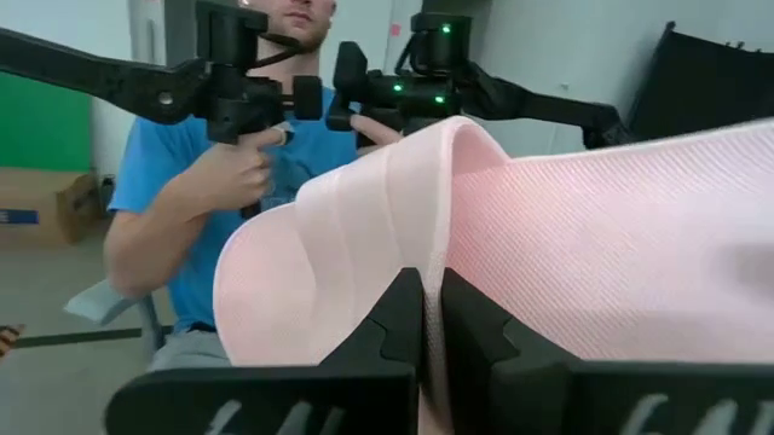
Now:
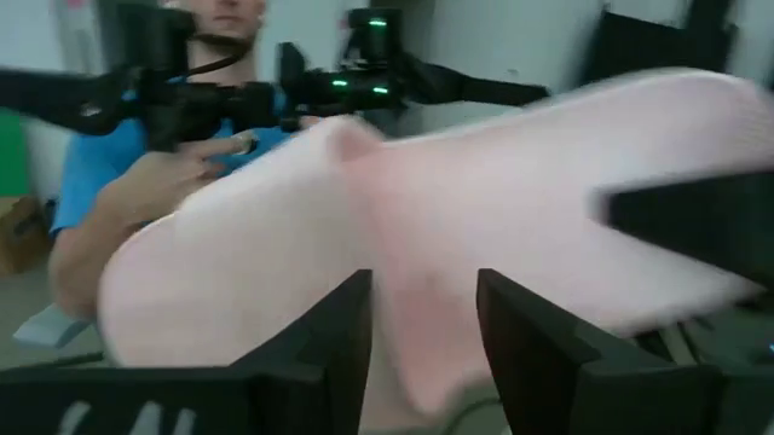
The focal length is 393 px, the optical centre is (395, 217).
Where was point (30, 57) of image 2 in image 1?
[104, 44]
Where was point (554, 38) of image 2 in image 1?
[612, 55]
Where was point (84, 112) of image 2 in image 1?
[158, 102]
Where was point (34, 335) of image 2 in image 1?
[83, 309]
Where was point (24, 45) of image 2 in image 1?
[100, 33]
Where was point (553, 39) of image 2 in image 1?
[611, 56]
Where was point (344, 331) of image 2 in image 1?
on the gripper
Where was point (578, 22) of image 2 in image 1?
[640, 40]
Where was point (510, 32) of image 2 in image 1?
[566, 46]
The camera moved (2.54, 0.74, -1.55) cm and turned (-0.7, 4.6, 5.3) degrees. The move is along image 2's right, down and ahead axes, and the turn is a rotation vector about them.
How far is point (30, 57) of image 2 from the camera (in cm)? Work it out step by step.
Same point in image 1: (104, 44)
Lens distortion: small
Without the rotation = (104, 44) rotated by (0.7, -4.6, -5.3) degrees = (34, 57)
Shift in x = 34 - 30 = 4 px, too small to triangulate
Estimated depth: about 240.0 cm
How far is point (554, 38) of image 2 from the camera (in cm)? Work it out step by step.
Same point in image 1: (612, 55)
Lens distortion: small
Without the rotation = (612, 55) rotated by (0.7, -4.6, -5.3) degrees = (558, 38)
Shift in x = 558 - 554 = 4 px, too small to triangulate
Estimated depth: about 264.9 cm
